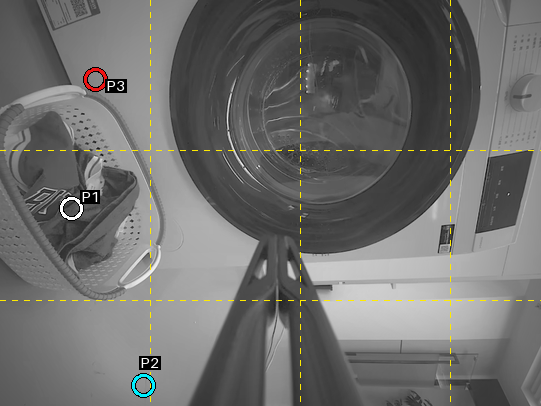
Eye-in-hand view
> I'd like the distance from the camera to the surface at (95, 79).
49.9 cm.
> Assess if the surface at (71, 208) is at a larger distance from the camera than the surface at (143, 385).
Nope.
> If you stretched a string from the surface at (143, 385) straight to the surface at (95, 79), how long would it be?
66.9 cm.
